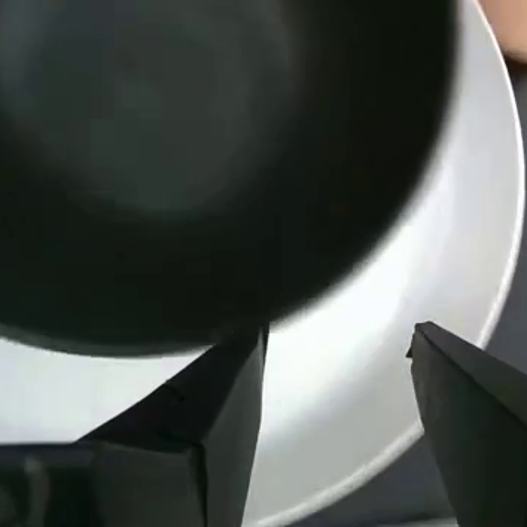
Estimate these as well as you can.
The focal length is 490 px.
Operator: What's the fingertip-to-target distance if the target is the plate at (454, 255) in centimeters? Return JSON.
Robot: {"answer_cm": 8.0}
